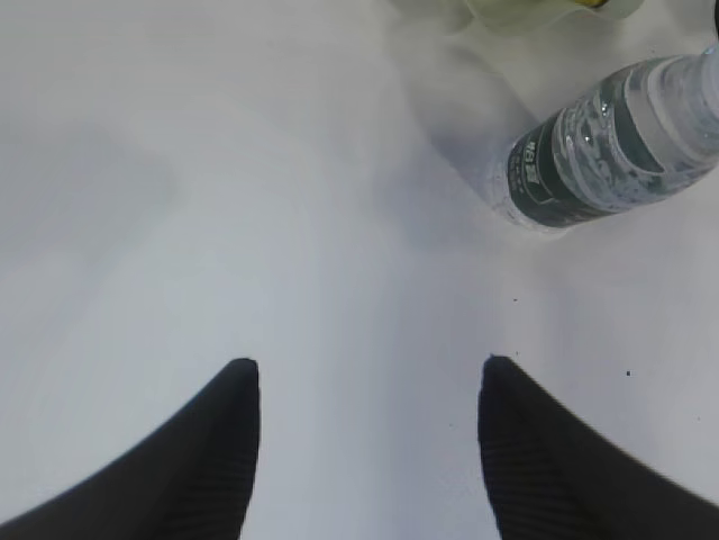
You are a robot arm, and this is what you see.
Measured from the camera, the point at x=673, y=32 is 0.37 m away.
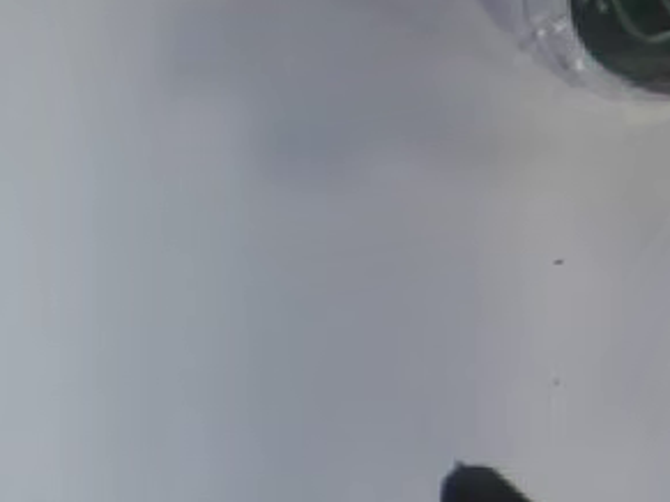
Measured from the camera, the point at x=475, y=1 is 0.30 m away.
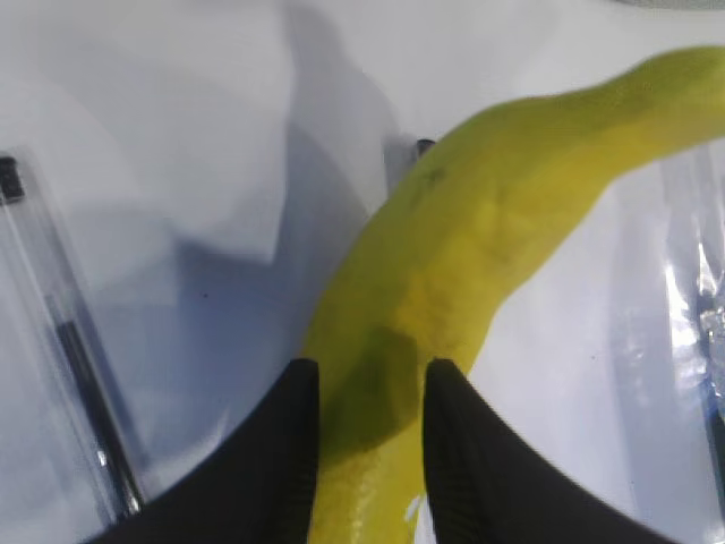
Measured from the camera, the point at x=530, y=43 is 0.19 m away.
